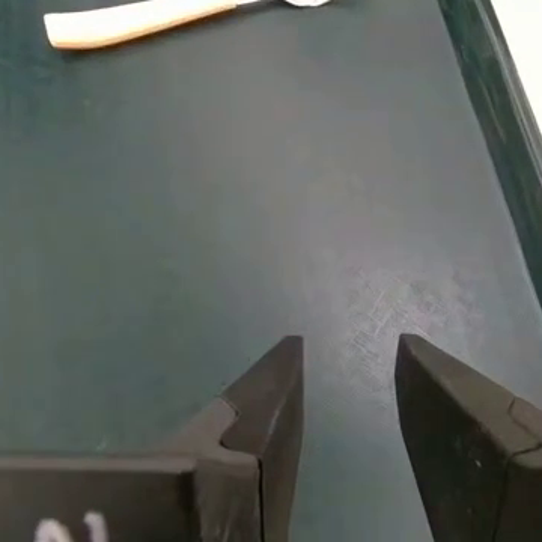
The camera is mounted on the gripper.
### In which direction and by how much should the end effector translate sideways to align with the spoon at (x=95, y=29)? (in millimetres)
The left-right offset of the spoon at (x=95, y=29) with respect to the end effector is 135 millimetres to the left.

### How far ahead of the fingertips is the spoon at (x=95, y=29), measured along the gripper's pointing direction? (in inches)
Along where the gripper points, the separation between its tips and the spoon at (x=95, y=29) is 9 inches.

